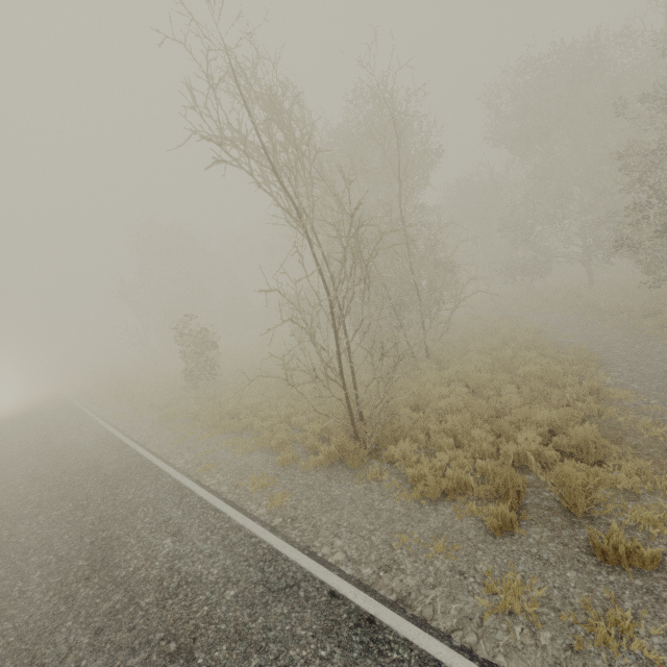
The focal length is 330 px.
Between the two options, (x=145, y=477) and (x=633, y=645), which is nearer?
(x=633, y=645)

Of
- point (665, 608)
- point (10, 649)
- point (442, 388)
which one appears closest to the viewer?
point (665, 608)

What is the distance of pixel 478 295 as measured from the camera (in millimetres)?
31531

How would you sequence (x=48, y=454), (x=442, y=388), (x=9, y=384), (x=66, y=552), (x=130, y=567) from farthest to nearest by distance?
(x=9, y=384)
(x=48, y=454)
(x=442, y=388)
(x=66, y=552)
(x=130, y=567)

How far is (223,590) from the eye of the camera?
14.4ft

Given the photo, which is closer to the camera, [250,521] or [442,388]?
[250,521]

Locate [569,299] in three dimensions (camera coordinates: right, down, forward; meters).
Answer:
(14.97, -2.15, 21.16)

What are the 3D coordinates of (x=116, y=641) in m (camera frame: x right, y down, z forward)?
(-2.55, 3.62, 3.92)

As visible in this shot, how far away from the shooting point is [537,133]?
847 inches

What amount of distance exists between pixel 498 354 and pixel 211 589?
38.4 feet

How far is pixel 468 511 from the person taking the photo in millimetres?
5168

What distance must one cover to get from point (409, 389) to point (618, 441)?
17.6 ft

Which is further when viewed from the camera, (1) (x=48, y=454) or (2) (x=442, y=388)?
(1) (x=48, y=454)

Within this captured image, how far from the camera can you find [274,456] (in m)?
8.30

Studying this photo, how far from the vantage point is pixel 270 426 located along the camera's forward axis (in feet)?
33.4

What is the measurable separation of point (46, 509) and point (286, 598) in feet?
21.8

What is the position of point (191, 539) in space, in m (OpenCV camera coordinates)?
(-2.36, 3.41, 5.53)

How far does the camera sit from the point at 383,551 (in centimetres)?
478

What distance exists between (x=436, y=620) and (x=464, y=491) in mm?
2311

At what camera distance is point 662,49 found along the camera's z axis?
12.2 metres

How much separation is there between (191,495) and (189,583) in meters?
2.53

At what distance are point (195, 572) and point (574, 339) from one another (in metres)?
15.4
